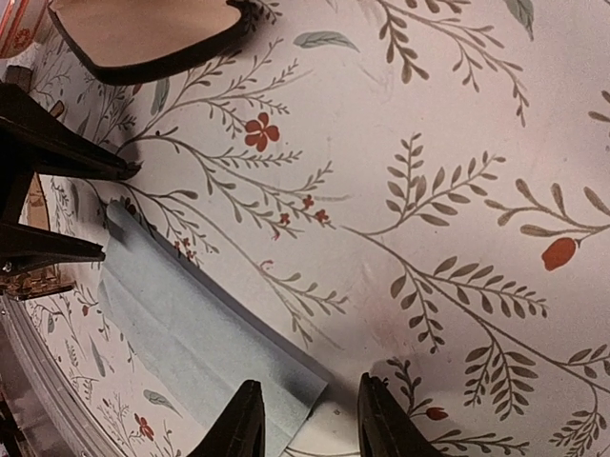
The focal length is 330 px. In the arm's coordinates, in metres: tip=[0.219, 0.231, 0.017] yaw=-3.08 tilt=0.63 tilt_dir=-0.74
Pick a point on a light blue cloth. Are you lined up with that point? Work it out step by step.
Light blue cloth: at (192, 340)
Where the gripper would land if it went straight down: (323, 380)
Gap right in the picture: about -0.062 m
Gap up in the picture: about 0.005 m
Picture right, in the arm's axes = (cos(yaw), sin(yaw)) = (cos(-3.08), sin(-3.08)) = (-0.998, -0.062)
Picture up, in the arm's axes = (-sin(yaw), cos(yaw)) = (0.062, -0.998)
Move = gap right * picture right + gap up * picture up = -0.062 * (-0.998, -0.062) + 0.005 * (0.062, -0.998) = (0.062, -0.001) m
Goal = tip + move = (0.219, 0.231) + (0.062, -0.001) = (0.281, 0.230) m
Length of the move = sqrt(0.062^2 + (-0.001)^2) = 0.062 m
Lined up (within 0.02 m)? 0.062 >= 0.02, so no
